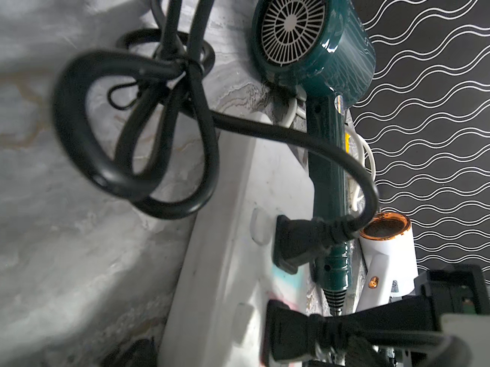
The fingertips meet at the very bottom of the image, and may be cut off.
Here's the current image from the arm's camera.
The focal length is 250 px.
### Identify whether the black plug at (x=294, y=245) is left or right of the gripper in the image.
right

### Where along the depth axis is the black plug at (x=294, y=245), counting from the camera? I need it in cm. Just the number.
13.1

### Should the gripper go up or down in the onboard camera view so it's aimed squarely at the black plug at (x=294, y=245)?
up

